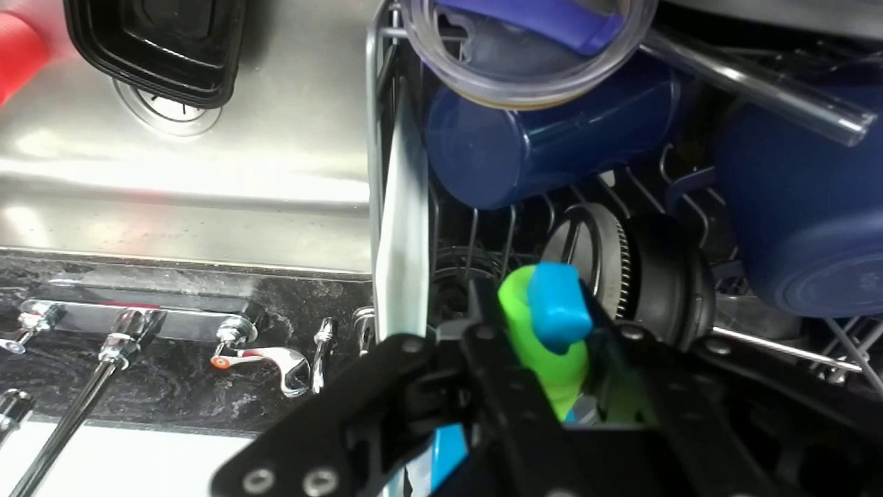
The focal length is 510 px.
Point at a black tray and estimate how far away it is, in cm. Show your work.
Pixel: (163, 43)
Endpoints: (81, 54), (239, 54)
Size in pixels = 239 - 81 = 158 px
Actual size ≈ 15.1 cm
Depth = focal length × actual size / size in pixels = 510 × 15.1 / 158 = 48.7 cm
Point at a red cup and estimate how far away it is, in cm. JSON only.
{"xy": [23, 47], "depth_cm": 50.1}
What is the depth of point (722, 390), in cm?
11.5
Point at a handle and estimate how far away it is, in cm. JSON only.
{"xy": [583, 30], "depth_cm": 17.2}
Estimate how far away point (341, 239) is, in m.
0.574
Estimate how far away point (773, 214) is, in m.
0.235
